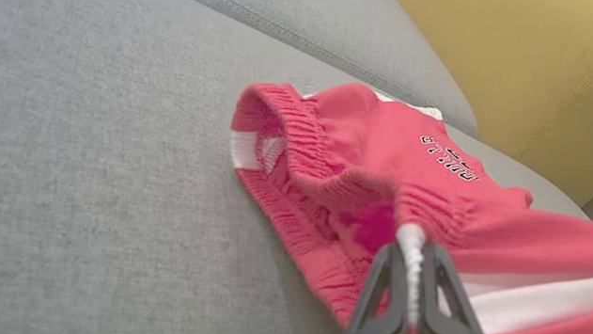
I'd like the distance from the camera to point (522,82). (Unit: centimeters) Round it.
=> About 80 cm.
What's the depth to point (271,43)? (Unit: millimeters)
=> About 408 mm.
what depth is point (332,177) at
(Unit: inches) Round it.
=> About 7 in.
